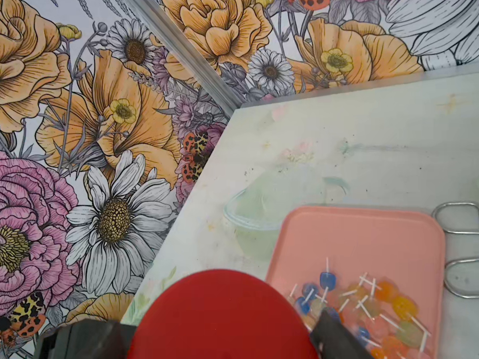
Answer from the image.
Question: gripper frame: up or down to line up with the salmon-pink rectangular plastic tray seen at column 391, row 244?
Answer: You'd move down.

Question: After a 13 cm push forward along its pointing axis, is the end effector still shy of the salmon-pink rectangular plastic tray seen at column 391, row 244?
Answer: yes

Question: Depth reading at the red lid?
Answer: I'd estimate 8.1 cm.

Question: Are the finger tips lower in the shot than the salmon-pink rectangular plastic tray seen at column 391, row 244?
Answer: Yes.

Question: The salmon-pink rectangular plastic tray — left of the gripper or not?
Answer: no

